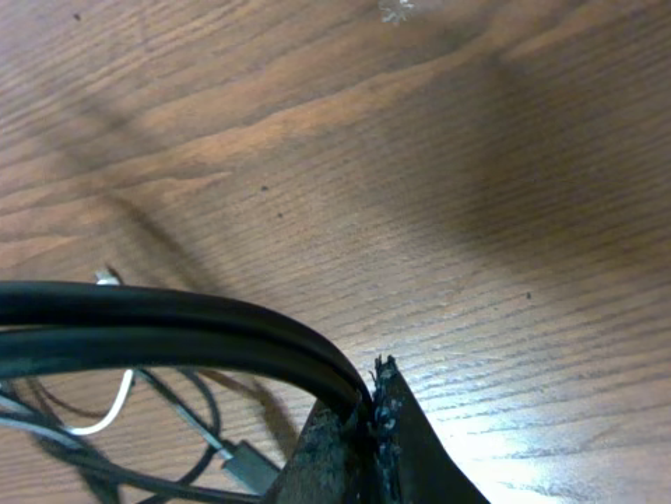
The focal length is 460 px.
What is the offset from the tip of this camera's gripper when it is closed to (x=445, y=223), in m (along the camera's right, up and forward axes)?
(0.045, 0.047, 0.101)

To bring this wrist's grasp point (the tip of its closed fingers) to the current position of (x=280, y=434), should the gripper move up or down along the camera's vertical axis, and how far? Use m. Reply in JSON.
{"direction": "down", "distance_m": 0.052}

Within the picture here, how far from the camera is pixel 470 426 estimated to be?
0.19 m

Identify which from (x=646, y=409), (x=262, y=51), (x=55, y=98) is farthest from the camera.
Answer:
(x=55, y=98)

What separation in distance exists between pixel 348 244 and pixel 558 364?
4.00 inches

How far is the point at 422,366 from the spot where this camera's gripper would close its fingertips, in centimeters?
10.8

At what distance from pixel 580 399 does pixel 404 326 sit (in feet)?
0.25

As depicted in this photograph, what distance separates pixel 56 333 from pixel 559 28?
209mm

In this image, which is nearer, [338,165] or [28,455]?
[338,165]

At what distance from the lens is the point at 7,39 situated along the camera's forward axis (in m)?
0.29

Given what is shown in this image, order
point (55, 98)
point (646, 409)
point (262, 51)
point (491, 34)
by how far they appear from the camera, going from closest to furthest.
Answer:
point (646, 409) → point (491, 34) → point (262, 51) → point (55, 98)

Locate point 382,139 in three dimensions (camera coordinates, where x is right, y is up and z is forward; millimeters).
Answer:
(22, 52, 207)

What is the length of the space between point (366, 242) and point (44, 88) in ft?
0.73

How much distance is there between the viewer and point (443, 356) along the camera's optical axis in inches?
7.62

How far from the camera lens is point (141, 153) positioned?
25.1 centimetres

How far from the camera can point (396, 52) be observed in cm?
20.7

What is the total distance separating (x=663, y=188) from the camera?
6.68 inches

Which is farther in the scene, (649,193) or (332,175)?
(332,175)

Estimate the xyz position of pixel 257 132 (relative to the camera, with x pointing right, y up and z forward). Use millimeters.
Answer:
(-39, 60, 228)

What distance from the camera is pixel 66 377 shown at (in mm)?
260

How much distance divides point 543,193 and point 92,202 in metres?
0.23

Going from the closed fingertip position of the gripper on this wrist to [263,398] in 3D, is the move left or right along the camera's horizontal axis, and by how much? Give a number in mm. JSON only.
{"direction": "left", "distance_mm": 38}

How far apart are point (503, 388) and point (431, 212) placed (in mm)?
80

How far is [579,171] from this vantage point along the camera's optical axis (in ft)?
0.59

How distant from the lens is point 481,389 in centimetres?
18.8

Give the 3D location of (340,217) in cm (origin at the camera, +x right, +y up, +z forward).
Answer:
(0.3, 1.6, 21.2)

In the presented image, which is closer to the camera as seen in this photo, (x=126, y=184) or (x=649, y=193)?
(x=649, y=193)
